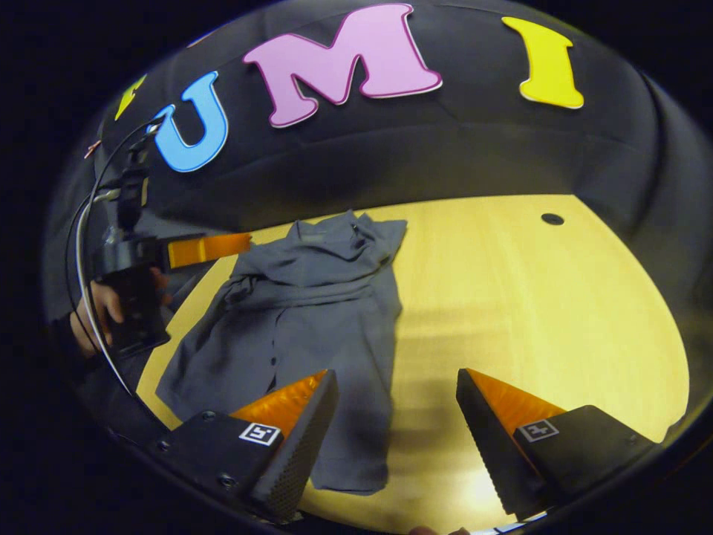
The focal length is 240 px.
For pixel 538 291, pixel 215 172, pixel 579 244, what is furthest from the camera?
pixel 215 172

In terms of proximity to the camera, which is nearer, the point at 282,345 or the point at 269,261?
the point at 282,345

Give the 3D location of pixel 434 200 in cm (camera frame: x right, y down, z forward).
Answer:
(20.3, -20.6, 58.8)

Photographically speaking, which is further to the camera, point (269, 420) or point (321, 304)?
point (321, 304)

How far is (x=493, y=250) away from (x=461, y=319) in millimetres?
182

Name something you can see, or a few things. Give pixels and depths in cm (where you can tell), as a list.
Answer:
- sleeve (304,286): 44.7 cm
- cable (81,245)
- bare table (512,297): 29.1 cm

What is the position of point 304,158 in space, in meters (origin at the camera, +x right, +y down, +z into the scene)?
(-0.137, -0.297, 0.517)

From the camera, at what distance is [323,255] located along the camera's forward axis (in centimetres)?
50.0

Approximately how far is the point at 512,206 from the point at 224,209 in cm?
86.8

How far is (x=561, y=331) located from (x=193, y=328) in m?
0.66

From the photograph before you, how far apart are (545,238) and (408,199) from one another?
362 mm

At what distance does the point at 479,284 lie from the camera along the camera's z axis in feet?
1.09

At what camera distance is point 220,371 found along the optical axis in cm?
32.9

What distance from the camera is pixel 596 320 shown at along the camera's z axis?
0.653 ft

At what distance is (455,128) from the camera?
387 mm

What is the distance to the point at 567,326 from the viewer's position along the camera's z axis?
218 mm

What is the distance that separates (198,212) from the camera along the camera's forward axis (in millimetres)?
723

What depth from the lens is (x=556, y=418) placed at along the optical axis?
0.05 metres
